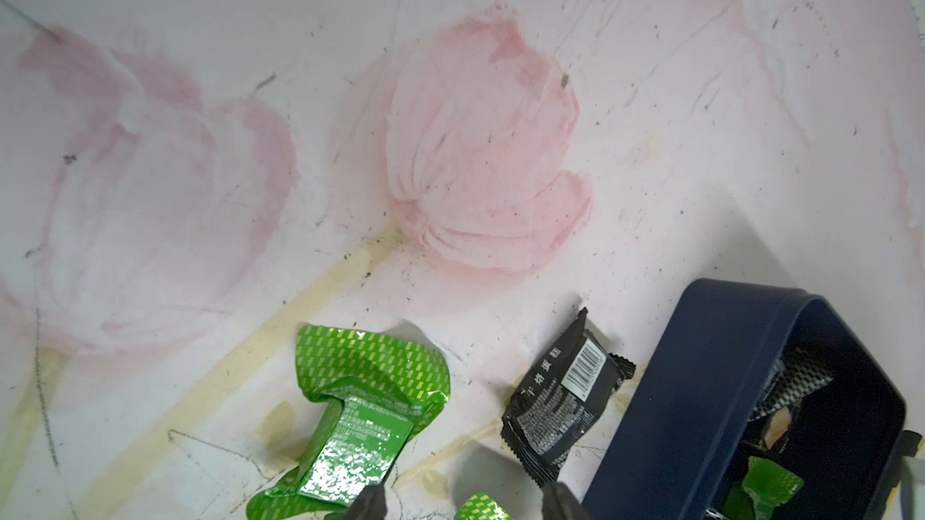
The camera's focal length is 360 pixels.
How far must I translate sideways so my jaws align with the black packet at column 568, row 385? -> Maybe 5.2 cm to the right.
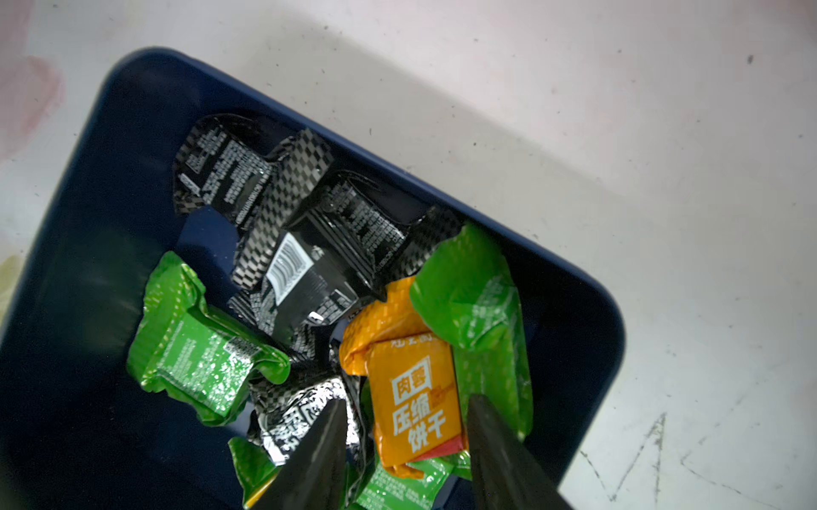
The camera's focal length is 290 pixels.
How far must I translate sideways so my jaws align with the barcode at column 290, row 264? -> Maybe 4.5 cm to the left.
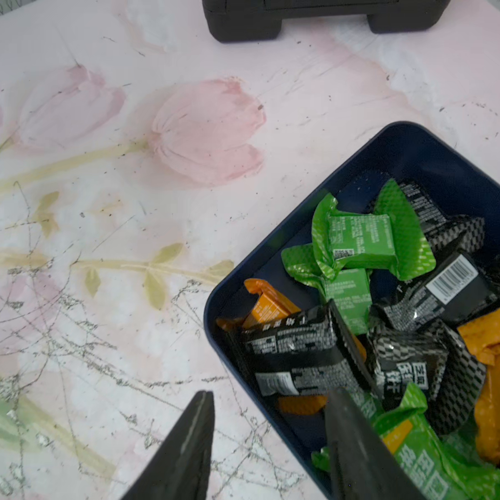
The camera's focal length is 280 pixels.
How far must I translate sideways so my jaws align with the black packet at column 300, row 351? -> Maybe 1.7 cm to the right.
